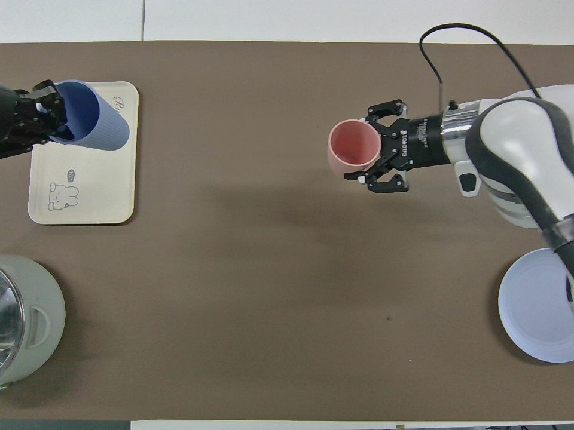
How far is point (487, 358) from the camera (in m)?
0.82
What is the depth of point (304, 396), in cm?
81.5
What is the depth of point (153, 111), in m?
0.88
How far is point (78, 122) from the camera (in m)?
0.60
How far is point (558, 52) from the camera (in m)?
0.90
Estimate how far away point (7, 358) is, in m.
0.71
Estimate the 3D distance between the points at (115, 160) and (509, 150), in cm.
76.9
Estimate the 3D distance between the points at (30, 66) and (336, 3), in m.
0.68
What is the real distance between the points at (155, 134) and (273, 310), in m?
0.45
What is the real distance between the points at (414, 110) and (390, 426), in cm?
65.6
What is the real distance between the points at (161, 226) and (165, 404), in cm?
35.6
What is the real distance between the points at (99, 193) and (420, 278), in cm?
69.1
